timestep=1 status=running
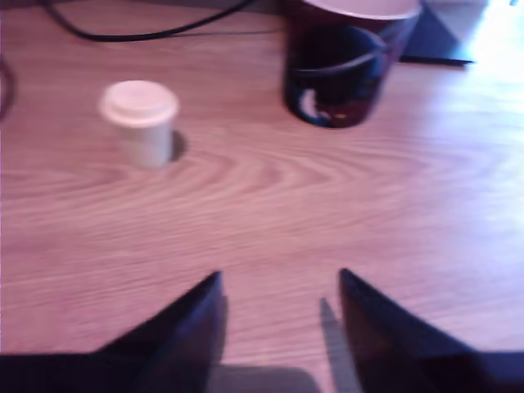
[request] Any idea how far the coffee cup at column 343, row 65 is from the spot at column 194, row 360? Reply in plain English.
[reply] Around 19.4 cm, point to point.
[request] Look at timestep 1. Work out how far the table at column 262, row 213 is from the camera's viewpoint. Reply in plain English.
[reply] Somewhere near 20.6 cm.
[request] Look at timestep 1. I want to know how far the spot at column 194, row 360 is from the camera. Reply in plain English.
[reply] Roughly 10.2 cm.
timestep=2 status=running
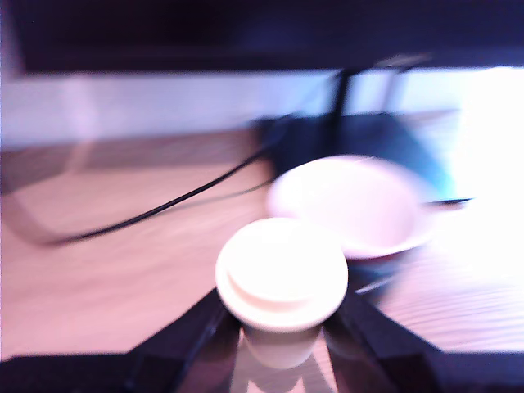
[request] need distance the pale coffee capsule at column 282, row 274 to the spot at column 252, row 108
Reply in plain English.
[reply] approx 38.6 cm
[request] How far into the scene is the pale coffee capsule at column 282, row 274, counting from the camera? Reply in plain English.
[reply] It's about 8.7 cm away.
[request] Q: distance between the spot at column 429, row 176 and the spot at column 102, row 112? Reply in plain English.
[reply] roughly 34.9 cm
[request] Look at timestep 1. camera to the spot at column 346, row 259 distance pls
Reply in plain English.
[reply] 19.0 cm from the camera.
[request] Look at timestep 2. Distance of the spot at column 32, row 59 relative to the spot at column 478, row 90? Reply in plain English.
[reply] Approximately 58.3 cm.
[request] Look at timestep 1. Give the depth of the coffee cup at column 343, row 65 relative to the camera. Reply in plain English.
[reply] Looks like 23.2 cm.
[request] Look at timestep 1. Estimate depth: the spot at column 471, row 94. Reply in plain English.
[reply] 32.7 cm, roughly.
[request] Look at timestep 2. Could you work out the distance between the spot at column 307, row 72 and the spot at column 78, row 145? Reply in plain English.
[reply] That's roughly 27.2 cm.
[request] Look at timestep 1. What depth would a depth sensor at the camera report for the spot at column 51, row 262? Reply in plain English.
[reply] It's roughly 17.1 cm from the lens.
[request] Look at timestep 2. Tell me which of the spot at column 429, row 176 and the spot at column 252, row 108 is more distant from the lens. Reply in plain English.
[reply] The spot at column 252, row 108 is more distant.
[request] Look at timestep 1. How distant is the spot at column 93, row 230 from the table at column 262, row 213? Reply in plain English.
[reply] Best guess: 8.7 cm.
